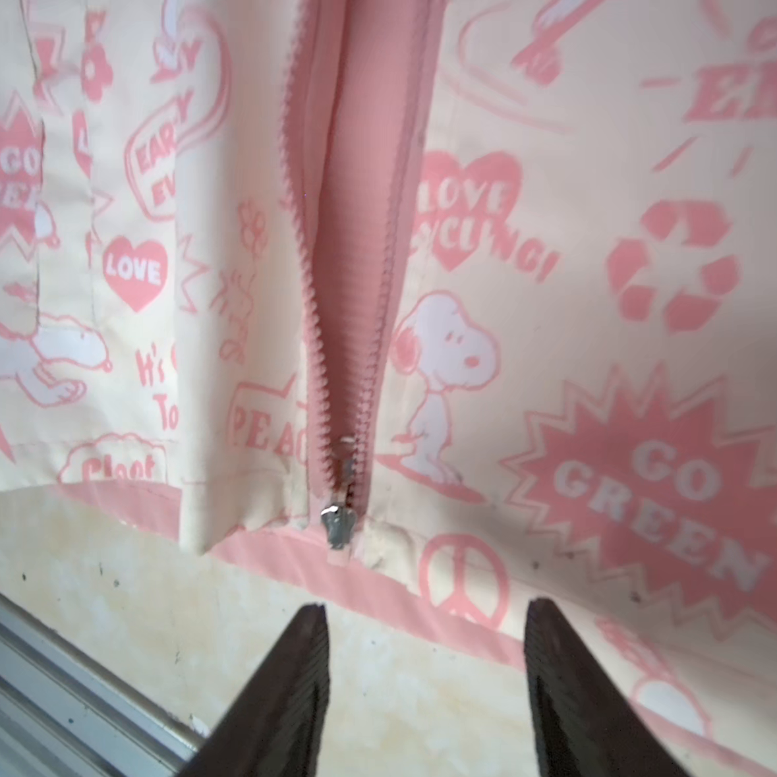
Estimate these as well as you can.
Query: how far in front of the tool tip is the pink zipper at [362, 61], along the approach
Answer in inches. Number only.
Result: 3.1
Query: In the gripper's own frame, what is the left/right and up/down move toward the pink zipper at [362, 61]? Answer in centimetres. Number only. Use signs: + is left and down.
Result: (+1.7, -10.8)
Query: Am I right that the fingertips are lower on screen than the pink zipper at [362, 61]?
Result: yes
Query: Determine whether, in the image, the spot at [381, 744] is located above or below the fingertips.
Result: below
